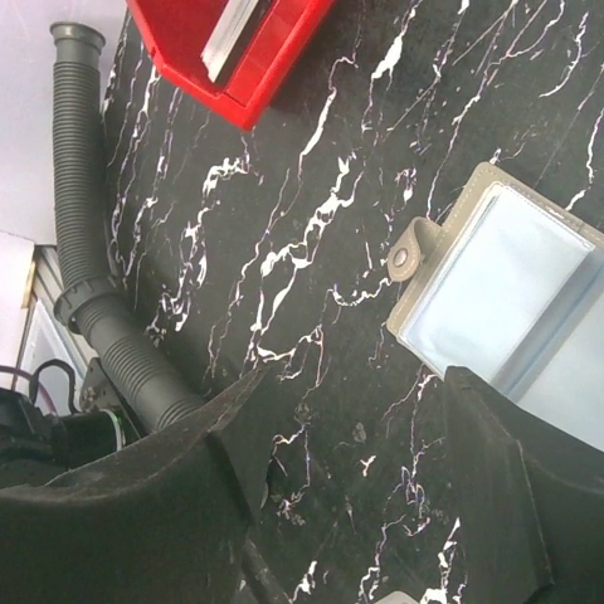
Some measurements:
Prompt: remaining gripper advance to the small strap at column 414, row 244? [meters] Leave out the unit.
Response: 0.120

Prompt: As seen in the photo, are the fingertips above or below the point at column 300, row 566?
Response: above

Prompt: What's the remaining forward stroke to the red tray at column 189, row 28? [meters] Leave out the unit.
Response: 0.319

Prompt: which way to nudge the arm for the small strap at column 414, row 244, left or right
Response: right

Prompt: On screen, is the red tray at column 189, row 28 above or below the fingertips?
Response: above

